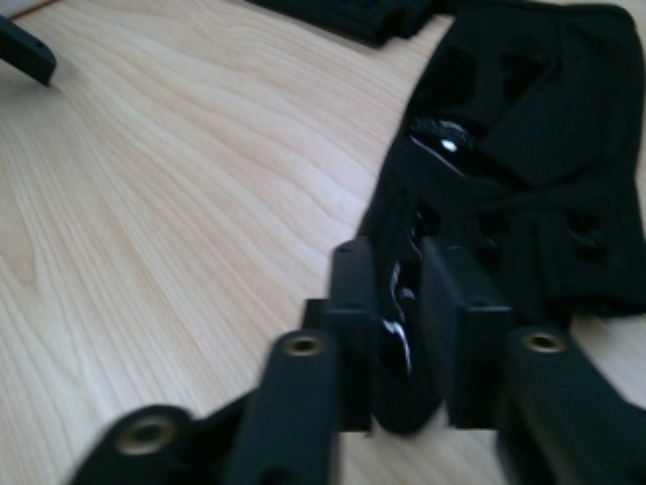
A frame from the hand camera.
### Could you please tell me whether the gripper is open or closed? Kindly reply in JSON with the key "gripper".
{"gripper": "open"}

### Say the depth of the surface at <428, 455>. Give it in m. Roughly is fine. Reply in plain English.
The depth is 0.13 meters.

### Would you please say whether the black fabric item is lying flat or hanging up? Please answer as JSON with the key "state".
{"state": "lying flat"}

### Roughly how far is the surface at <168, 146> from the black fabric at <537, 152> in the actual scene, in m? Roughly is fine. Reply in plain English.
Looks like 0.17 meters.

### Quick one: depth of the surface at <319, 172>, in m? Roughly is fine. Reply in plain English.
It's roughly 0.20 meters from the lens.

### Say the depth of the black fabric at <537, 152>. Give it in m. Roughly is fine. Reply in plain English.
It's 0.17 meters away.

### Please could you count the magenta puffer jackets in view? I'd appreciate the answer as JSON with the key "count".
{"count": 0}

